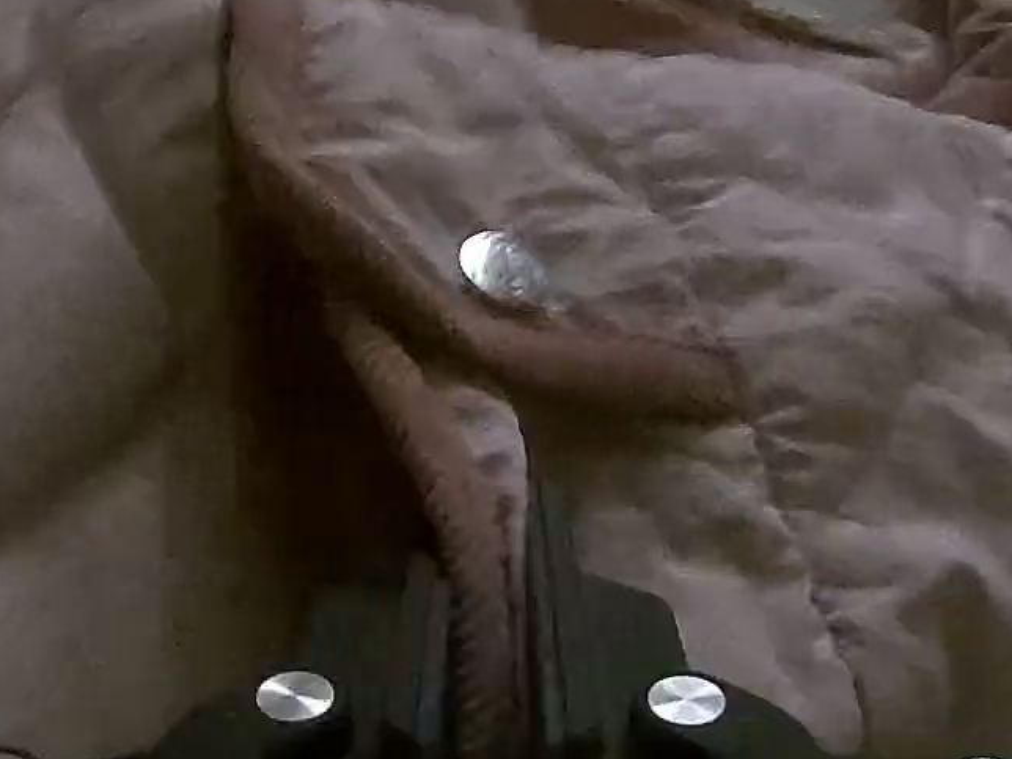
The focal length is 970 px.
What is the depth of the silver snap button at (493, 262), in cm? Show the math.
Real size ≈ 1.3 cm
Opposite edges: (461, 246), (546, 289)
Size in pixels = √((546 - 461)² + (289 - 246)²) = 95 px
Distance = focal length · real size / size in pixels = 970 · 1.3 / 95 = 13.3 cm
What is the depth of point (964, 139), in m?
0.198
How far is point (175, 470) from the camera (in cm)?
13.7
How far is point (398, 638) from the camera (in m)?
0.088
